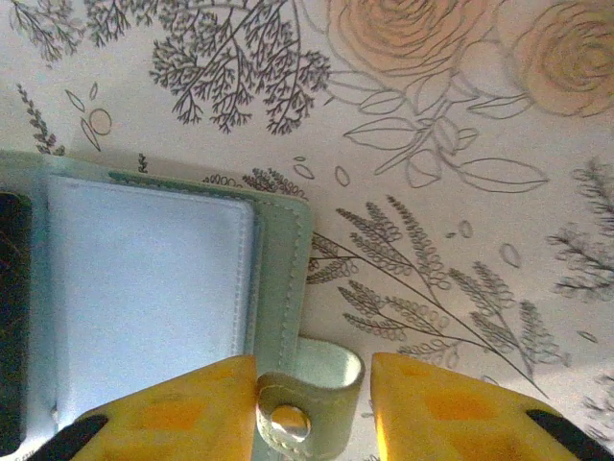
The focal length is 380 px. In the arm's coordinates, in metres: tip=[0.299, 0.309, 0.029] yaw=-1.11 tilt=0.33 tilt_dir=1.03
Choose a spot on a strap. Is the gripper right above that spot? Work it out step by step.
Strap: pixel (305, 407)
Where the gripper would land: (314, 373)
Offset right in the picture ~ 0.000 m
Offset up in the picture ~ -0.003 m
Picture right, in the arm's axes = (cos(yaw), sin(yaw)) = (cos(-1.11), sin(-1.11)) = (0.445, -0.896)
Picture up, in the arm's axes = (-sin(yaw), cos(yaw)) = (0.896, 0.445)
Move = offset right * picture right + offset up * picture up = 0.000 * (0.445, -0.896) + (-0.003) * (0.896, 0.445) = (-0.003, -0.001) m
Target = tip + move = (0.299, 0.309) + (-0.003, -0.001) = (0.296, 0.308) m
Distance to move = sqrt((-0.003)**2 + (-0.001)**2) = 0.003 m
Lined up (within 0.02 m)? 0.003 < 0.02, so yes
